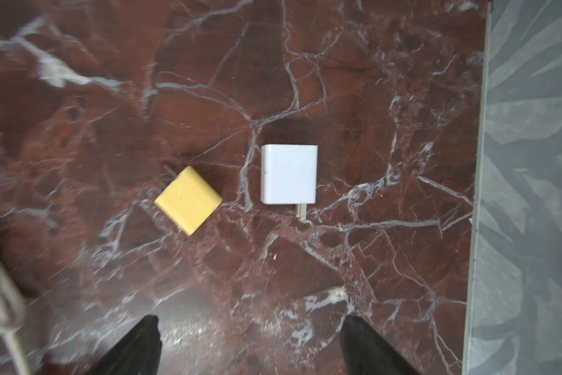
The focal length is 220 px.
the white plug at 288,174 L-R distance from jaws (centimeters; count right as positive): 3.3
jaw tip to the yellow plug at 187,200 distance (centimeters): 12.4
fingertip plane to the white plug at 288,174 (centimeters): 12.9
Up or down in image to aim the fingers at the white plug at 288,174: up
